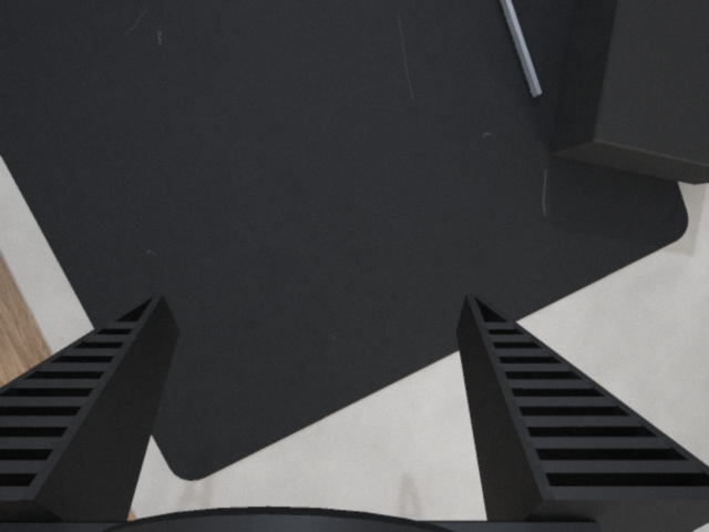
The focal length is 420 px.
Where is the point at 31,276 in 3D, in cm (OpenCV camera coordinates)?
(-12.2, 0.4, 15.8)

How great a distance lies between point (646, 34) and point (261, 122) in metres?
0.15

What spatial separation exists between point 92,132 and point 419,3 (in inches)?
5.49

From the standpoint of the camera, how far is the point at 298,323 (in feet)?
0.57

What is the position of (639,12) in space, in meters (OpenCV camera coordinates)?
(0.109, -0.097, 0.160)

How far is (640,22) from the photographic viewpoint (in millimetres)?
160

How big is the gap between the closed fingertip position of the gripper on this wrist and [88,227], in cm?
10.5

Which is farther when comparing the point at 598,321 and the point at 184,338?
the point at 598,321

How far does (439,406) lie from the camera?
7.44 inches

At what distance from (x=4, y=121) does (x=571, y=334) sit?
249 millimetres

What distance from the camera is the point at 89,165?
0.517 ft

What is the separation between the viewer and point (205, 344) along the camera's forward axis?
16.9 cm

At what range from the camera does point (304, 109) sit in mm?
169

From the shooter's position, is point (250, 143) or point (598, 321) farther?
point (598, 321)

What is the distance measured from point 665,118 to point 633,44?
31 mm

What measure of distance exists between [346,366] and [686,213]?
0.587 ft

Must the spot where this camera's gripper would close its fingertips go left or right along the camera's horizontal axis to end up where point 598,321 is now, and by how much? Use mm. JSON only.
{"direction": "right", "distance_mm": 127}

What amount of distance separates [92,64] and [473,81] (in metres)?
0.15

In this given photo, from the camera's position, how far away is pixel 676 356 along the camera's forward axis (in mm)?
208

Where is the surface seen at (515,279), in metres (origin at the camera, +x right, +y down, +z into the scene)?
(0.073, 0.006, 0.190)

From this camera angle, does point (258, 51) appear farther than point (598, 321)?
No

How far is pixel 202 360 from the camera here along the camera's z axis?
169mm

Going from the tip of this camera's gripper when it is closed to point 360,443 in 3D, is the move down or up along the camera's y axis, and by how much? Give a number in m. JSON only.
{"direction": "down", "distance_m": 0.065}

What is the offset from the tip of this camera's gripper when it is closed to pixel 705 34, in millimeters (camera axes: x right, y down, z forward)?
(149, -104, 50)

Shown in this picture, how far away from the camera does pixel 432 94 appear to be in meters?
0.18
